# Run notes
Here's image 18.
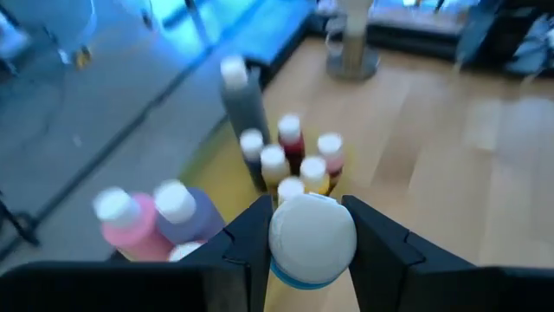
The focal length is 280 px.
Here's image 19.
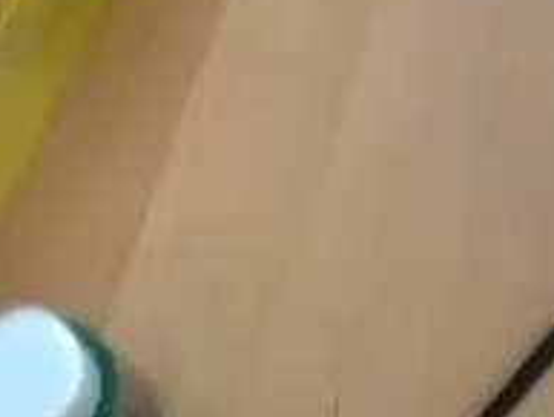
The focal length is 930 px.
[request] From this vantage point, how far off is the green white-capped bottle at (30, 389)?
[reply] Relative to the camera, the green white-capped bottle at (30, 389) sits at a depth of 175 mm.
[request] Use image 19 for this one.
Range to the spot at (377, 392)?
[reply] The spot at (377, 392) is at a depth of 273 mm.
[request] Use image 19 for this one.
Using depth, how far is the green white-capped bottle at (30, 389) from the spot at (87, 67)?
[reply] The distance separating the green white-capped bottle at (30, 389) and the spot at (87, 67) is roughly 155 mm.
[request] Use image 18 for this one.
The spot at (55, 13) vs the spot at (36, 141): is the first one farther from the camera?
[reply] Yes.
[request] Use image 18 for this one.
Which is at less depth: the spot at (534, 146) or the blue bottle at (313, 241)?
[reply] Between the blue bottle at (313, 241) and the spot at (534, 146), the nearer to the camera turns out to be the blue bottle at (313, 241).
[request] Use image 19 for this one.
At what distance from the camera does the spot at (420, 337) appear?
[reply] The camera's distance to the spot at (420, 337) comes out to 278 mm.
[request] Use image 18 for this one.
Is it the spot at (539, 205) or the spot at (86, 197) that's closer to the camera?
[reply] Between the spot at (539, 205) and the spot at (86, 197), the one that comes first in depth is the spot at (539, 205).
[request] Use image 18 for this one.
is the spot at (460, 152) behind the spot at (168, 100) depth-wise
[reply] No.
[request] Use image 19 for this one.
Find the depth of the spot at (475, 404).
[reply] Looking through the camera, the spot at (475, 404) is about 272 mm away.
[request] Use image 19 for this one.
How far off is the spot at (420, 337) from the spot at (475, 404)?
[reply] The distance separating the spot at (475, 404) and the spot at (420, 337) is roughly 24 mm.
